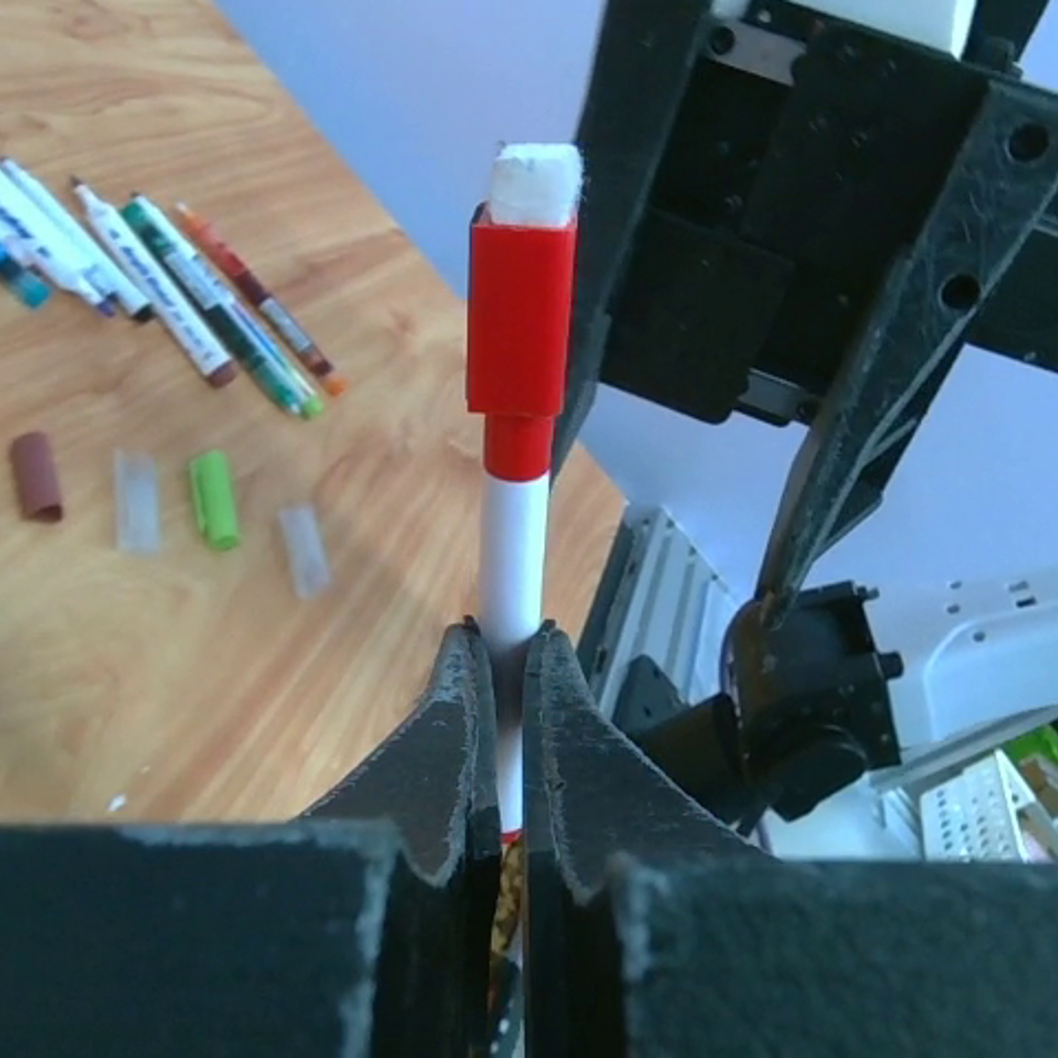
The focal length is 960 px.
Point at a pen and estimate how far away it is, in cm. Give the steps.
Pixel: (133, 258)
Edge pixels: (74, 179), (229, 382)
Size in pixels = √((229 - 74)² + (382 - 179)²) = 255 px
True size ≈ 11.2 cm
Depth = focal length × true size / size in pixels = 960 × 11.2 / 255 = 42.2 cm
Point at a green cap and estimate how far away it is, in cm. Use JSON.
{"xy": [212, 483], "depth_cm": 37.8}
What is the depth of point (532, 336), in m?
0.114
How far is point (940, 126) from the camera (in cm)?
20.9
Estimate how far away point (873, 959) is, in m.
0.032
